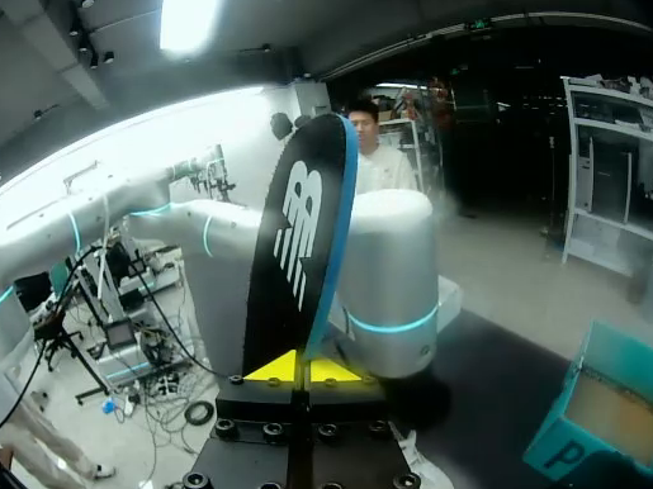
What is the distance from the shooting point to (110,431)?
0.996 m

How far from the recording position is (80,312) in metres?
2.610

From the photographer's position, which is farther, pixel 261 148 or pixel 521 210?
pixel 261 148

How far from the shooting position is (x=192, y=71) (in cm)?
349.6

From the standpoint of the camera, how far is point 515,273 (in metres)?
2.080

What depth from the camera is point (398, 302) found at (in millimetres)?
228

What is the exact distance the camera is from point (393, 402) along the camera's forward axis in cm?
48.9

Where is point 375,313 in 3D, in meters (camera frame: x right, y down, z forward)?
(0.046, 0.063, 0.238)

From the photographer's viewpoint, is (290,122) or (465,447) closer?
(465,447)

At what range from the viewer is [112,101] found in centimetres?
289.3

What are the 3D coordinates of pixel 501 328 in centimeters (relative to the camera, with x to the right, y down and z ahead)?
(48.8, 22.5, 59.9)

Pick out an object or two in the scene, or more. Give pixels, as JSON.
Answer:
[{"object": "insole", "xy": [303, 238]}]

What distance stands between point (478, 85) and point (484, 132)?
0.761 meters

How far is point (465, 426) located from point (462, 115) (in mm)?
4356

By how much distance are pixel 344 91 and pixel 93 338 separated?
222.63 inches

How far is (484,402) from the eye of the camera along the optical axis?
1.379 ft

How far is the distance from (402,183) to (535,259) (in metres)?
1.971

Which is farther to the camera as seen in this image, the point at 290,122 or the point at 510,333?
the point at 290,122
